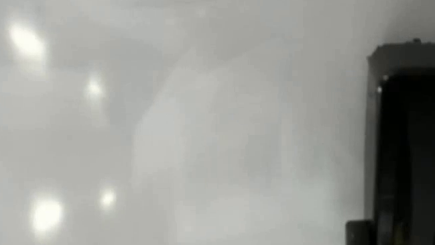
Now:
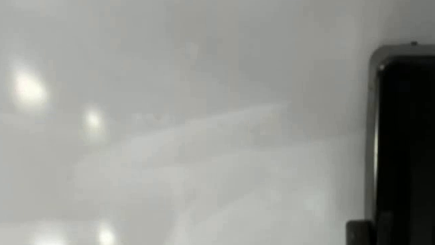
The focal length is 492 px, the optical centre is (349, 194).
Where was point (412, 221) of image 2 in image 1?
moved
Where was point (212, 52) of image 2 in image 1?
out of view
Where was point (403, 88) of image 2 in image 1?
moved
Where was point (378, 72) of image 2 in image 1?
moved
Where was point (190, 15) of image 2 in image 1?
out of view
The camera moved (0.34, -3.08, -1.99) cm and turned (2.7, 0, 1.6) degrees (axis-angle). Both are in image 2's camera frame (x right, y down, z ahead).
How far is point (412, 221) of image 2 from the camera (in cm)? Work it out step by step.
Same point in image 1: it moved, so can't triangulate
Depth ~ 15.0 cm
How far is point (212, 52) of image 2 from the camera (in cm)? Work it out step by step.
Same point in image 1: out of view, so can't triangulate
Depth ~ 14.7 cm
